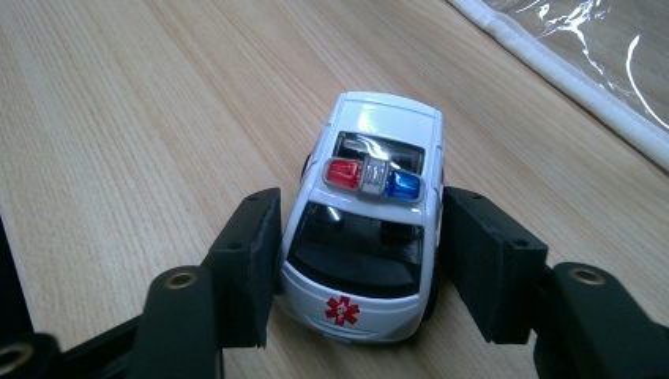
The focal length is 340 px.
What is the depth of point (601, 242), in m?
0.115
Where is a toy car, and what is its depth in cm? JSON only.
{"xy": [358, 275], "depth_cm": 7.6}
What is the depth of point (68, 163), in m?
0.128
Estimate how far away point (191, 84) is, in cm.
14.7
